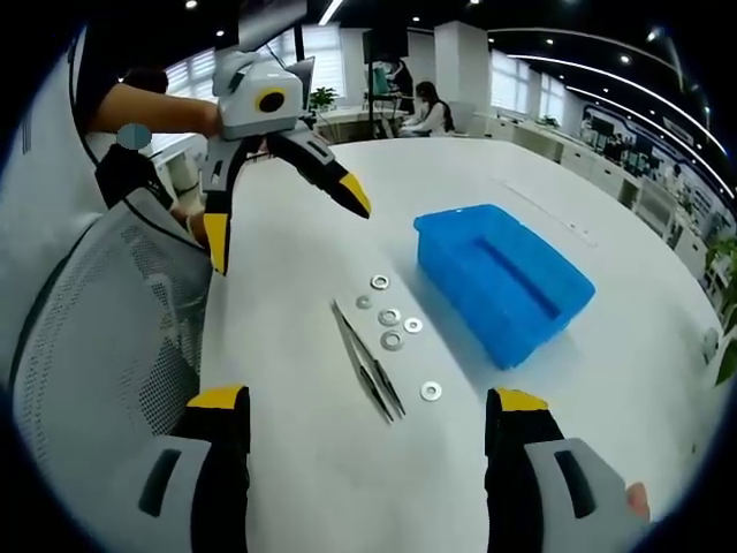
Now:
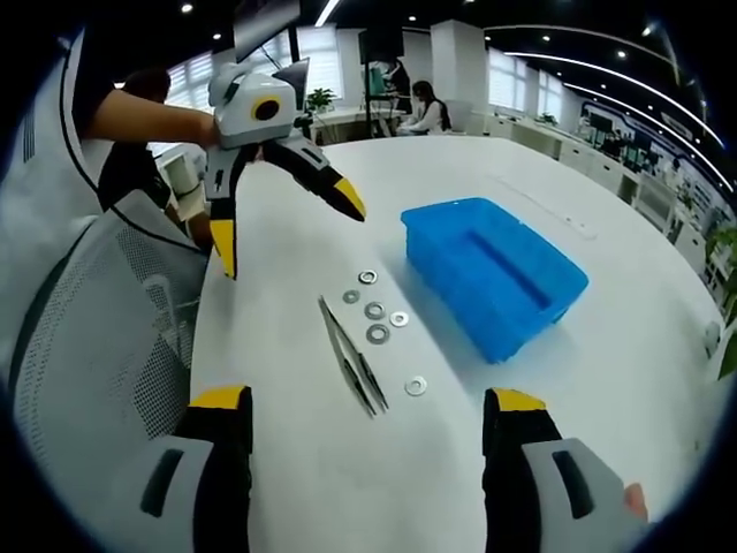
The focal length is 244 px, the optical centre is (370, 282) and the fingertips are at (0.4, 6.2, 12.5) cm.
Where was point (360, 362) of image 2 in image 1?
[376, 369]
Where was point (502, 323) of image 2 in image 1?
[512, 330]
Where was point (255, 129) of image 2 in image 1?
[259, 121]
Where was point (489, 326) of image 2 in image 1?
[501, 333]
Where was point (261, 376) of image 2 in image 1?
[268, 379]
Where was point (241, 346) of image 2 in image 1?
[250, 349]
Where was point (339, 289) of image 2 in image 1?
[351, 295]
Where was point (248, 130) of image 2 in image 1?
[251, 122]
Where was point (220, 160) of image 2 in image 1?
[220, 151]
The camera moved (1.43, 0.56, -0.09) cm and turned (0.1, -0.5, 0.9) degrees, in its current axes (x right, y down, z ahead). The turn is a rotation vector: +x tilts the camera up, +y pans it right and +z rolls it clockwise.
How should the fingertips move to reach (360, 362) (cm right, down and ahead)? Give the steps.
Same point in image 1: (376, 369)
Lens distortion: small
Corrected for the turn = (376, 369) rotated by (-0.1, 0.5, -0.9) degrees = (380, 369)
Parallax in x = 380 - 360 = 20 px
Pixels from centre = 380 - 370 = 10 px
Depth = (focal length * move right - pixels from centre * move ahead) / parallax = (244 * 1.43 - 10 * (-0.09)) / 20 = (348.92 - (-0.9)) / 20 = 349.82 / 20 = 17.5 cm
Right of the camera ~ -0.8 cm
Down from the camera ~ 6.0 cm
Offset = (right, down, depth) - fingertips = (-0.8, 6.0, 17.5) - (0.4, 6.2, 12.5) = (-1.2, -0.2, 5.0) cm
Is that point where the fingertips would close? no
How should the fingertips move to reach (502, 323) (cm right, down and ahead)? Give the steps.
Same point in image 1: (512, 330)
Lens distortion: too large to triangulate
Depth ~ 14.5 cm
Right of the camera ~ 8.8 cm
Down from the camera ~ 2.7 cm
Offset = (right, down, depth) - fingertips = (8.8, 2.7, 14.5) - (0.4, 6.2, 12.5) = (8.4, -3.5, 2.0) cm
Is that point where the fingertips would close? no
